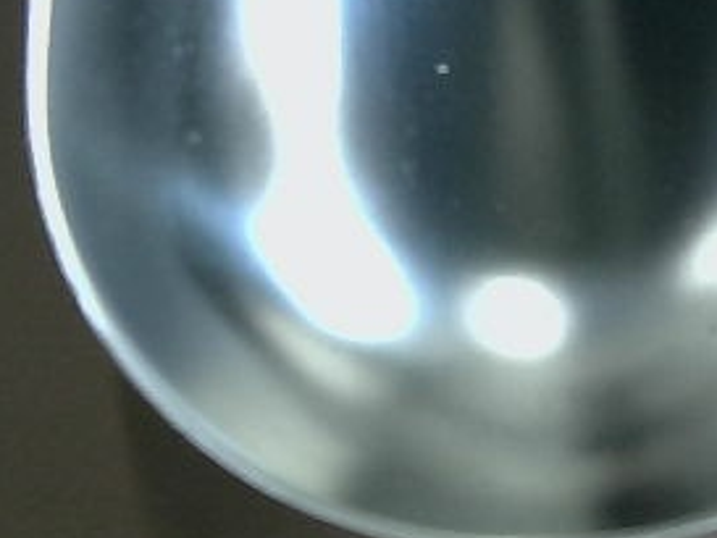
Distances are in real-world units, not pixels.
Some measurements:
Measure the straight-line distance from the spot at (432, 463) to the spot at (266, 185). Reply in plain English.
In the real scene, the spot at (432, 463) and the spot at (266, 185) are separated by 0.04 m, point to point.
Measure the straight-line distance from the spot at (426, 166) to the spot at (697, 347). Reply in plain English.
In the real scene, the spot at (426, 166) and the spot at (697, 347) are separated by 0.04 m, point to point.
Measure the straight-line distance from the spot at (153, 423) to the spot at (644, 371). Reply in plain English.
In the real scene, the spot at (153, 423) and the spot at (644, 371) are separated by 0.07 m, point to point.
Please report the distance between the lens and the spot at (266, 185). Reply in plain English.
The spot at (266, 185) is at a depth of 0.15 m.
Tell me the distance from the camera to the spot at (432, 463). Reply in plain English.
The photo places the spot at (432, 463) at a depth of 0.14 m.
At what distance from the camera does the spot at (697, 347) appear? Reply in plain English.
The spot at (697, 347) has a depth from the camera of 0.14 m.
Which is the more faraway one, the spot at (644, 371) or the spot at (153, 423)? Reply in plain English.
Between the spot at (644, 371) and the spot at (153, 423), the one lying at greater depth is the spot at (153, 423).
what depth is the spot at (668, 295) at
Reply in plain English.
The spot at (668, 295) appears at a camera distance of 0.15 m.
